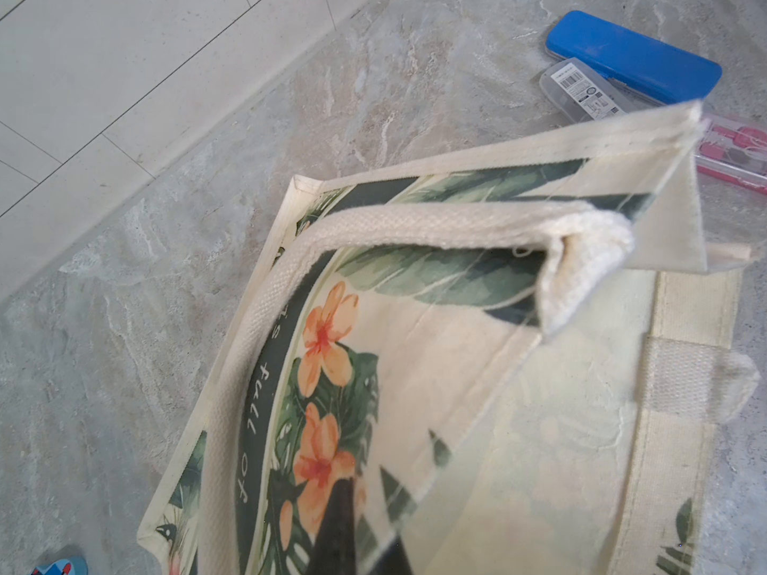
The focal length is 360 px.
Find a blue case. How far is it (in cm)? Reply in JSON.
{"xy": [673, 76], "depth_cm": 34.3}
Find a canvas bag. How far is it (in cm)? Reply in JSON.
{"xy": [439, 262], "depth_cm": 10.1}
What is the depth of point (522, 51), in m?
0.40
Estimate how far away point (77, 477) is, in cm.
38.4
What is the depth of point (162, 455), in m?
0.37
